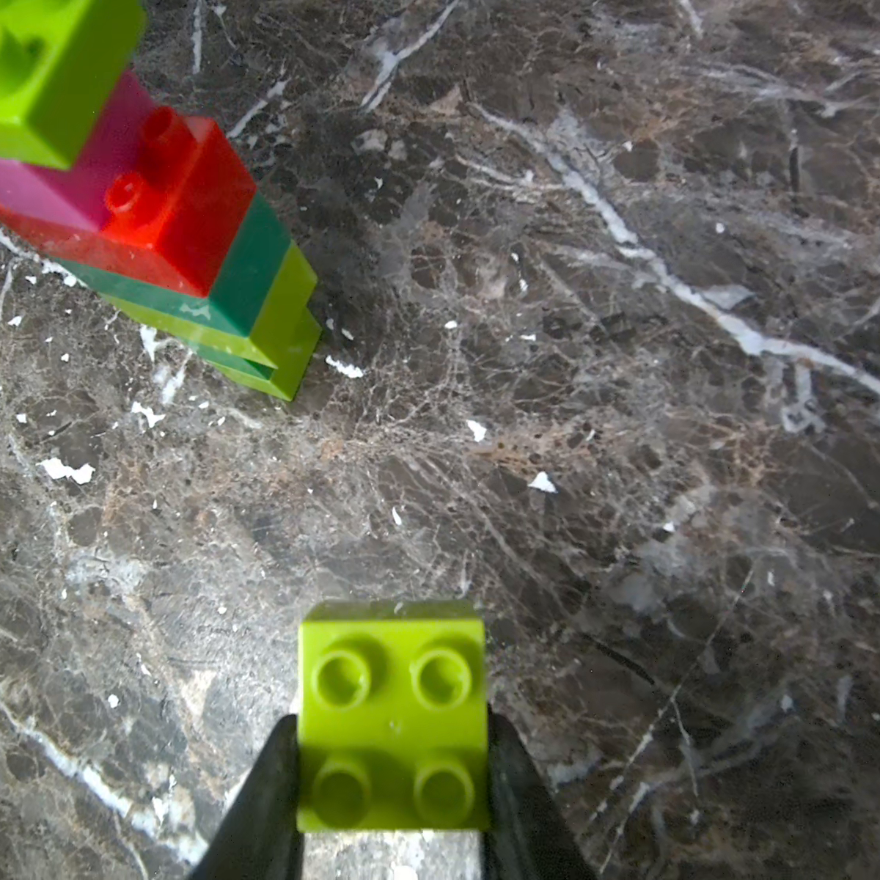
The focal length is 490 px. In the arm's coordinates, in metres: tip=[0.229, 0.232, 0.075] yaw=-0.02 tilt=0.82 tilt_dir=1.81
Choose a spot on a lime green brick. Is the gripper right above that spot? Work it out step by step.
Lime green brick: pixel (394, 686)
Spot straight below the gripper: (391, 734)
Error right in the image ~ 0.005 m
Error up in the image ~ 0.009 m
Image right, in the arm's axes = (cos(yaw), sin(yaw)) = (cos(-0.02), sin(-0.02)) = (1.000, -0.020)
Image up, in the arm's axes = (-sin(yaw), cos(yaw)) = (0.020, 1.000)
Move = error right * image right + error up * image up = 0.005 * (1.000, -0.020) + 0.009 * (0.020, 1.000) = (0.005, 0.009) m
Goal = tip + move = (0.229, 0.232) + (0.005, 0.009) = (0.234, 0.241) m
Length of the move = sqrt(0.005**2 + 0.009**2) = 0.010 m
Lined up (within 0.02 m)? 0.010 < 0.02, so yes
